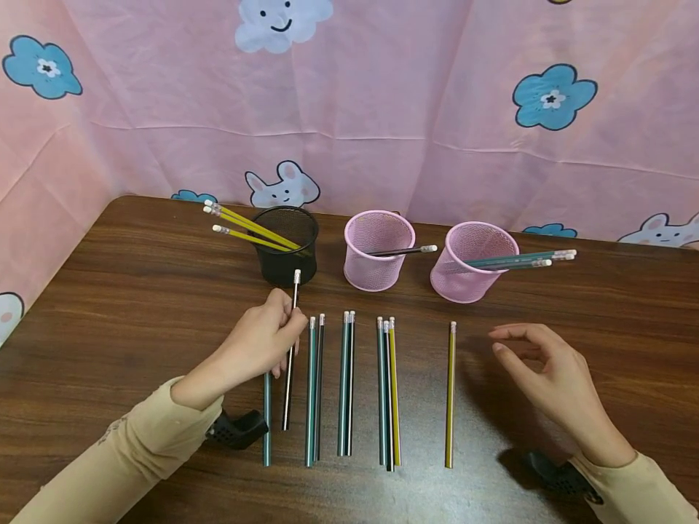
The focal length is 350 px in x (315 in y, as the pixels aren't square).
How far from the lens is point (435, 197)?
54.2 cm

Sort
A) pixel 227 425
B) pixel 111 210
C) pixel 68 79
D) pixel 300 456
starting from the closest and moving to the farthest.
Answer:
1. pixel 227 425
2. pixel 300 456
3. pixel 68 79
4. pixel 111 210

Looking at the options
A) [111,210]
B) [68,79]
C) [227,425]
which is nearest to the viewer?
[227,425]

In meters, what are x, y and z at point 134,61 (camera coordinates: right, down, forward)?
(-0.255, -0.265, 0.404)

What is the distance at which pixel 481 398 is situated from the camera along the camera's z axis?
42.9cm

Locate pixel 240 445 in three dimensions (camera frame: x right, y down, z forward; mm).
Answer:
(-98, 182, 309)

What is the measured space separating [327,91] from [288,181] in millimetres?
169

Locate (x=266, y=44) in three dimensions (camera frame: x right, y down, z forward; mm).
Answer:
(-87, -254, 363)

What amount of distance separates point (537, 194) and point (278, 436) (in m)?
0.496

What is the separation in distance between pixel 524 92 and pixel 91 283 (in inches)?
24.61

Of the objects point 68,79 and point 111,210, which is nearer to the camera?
point 68,79

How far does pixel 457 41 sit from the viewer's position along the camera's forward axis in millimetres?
361

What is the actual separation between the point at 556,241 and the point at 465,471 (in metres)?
0.415

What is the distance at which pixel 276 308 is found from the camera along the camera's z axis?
1.165 feet

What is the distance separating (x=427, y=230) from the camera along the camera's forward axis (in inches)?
23.75

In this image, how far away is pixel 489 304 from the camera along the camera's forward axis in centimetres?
50.6

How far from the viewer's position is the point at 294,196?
1.884ft

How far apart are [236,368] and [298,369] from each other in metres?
0.132

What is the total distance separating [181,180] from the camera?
57.1 centimetres

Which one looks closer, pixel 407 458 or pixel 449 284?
pixel 407 458

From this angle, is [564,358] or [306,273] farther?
[306,273]

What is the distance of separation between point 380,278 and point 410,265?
0.074m

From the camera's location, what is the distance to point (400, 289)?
0.514m
